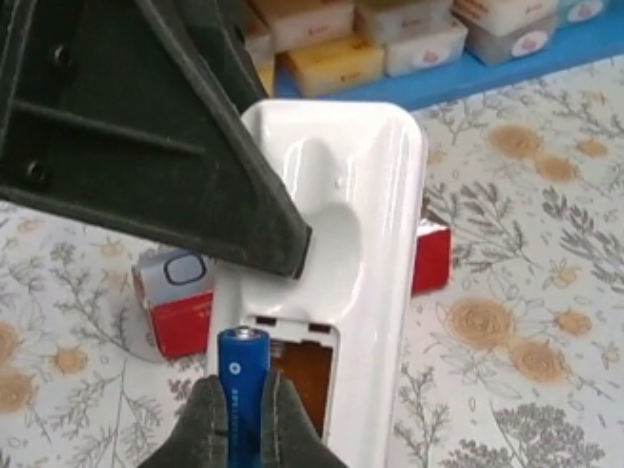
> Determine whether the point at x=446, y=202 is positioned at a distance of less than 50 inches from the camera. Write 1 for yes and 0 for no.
1
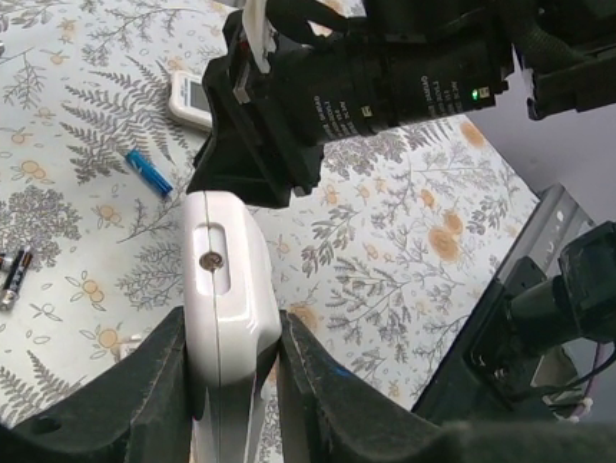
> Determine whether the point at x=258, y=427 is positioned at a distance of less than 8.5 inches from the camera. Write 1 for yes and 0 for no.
1
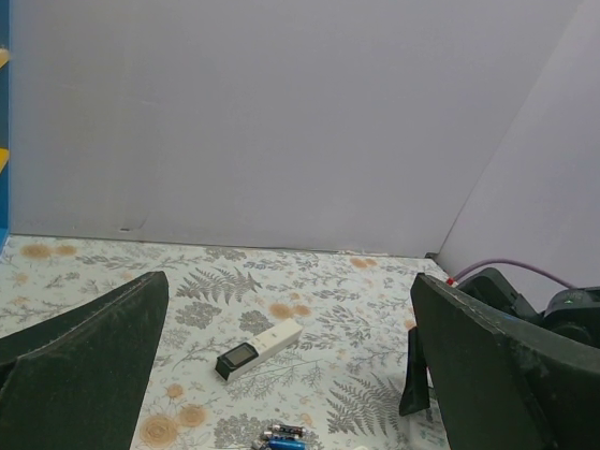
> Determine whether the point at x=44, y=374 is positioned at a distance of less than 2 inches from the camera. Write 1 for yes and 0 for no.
0
